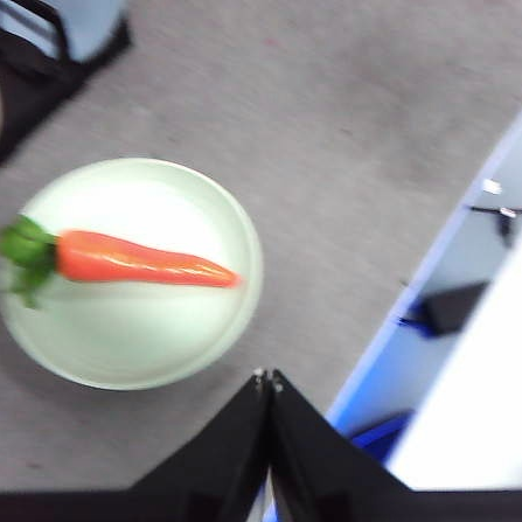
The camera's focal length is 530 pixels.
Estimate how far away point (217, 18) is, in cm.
56.6
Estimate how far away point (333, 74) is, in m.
0.54
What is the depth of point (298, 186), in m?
0.48
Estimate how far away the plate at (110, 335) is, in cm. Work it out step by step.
Physical span ≈ 19.4 cm
Edges: (129, 159), (129, 388)
Span in the image = 388 - 159 = 229 px
Depth = focal length * physical span / span in the image = 530 * 19.4 / 229 = 44.9 cm
